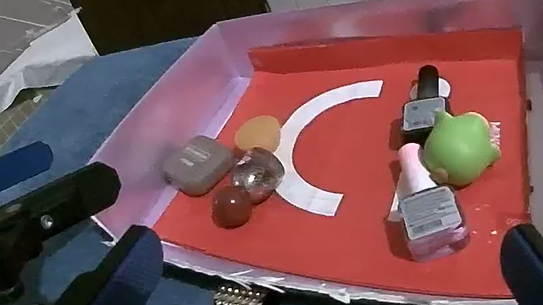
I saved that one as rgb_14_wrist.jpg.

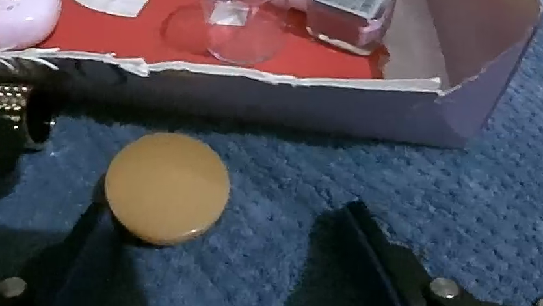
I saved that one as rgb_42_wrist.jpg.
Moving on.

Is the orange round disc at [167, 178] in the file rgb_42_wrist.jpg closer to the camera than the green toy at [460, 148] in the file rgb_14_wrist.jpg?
yes
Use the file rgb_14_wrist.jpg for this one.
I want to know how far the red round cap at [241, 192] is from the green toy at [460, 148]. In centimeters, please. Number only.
14.1
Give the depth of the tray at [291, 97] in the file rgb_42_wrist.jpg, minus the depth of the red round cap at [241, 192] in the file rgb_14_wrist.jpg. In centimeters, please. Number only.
-14.3
